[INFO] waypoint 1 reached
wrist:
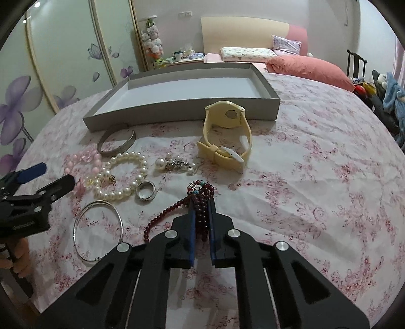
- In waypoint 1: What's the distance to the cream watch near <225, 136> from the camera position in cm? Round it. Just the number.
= 19
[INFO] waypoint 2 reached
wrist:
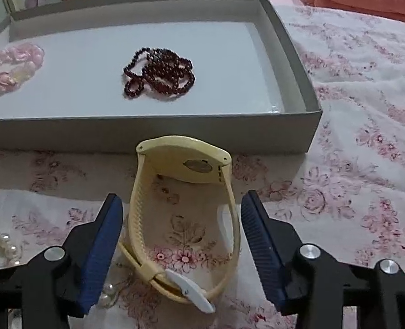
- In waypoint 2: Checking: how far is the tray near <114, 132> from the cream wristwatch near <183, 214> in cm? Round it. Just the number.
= 6
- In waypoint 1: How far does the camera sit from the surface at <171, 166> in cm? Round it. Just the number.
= 16
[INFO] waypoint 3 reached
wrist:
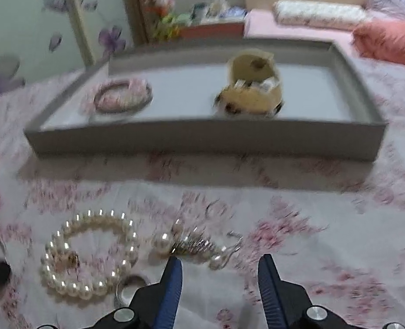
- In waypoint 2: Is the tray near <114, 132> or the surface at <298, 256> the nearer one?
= surface at <298, 256>
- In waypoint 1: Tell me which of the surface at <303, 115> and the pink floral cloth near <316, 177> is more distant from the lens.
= surface at <303, 115>
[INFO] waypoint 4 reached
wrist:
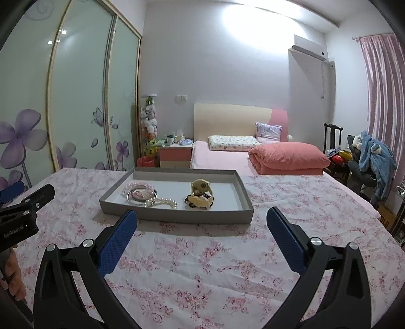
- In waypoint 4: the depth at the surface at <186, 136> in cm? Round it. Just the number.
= 232
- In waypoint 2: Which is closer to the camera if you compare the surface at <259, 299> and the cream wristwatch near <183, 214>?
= surface at <259, 299>
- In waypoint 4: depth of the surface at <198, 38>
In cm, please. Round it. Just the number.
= 182
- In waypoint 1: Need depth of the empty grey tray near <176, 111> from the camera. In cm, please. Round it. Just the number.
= 20
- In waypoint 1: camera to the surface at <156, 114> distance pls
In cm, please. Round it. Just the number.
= 21
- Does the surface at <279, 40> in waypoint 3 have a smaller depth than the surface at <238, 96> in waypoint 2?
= No
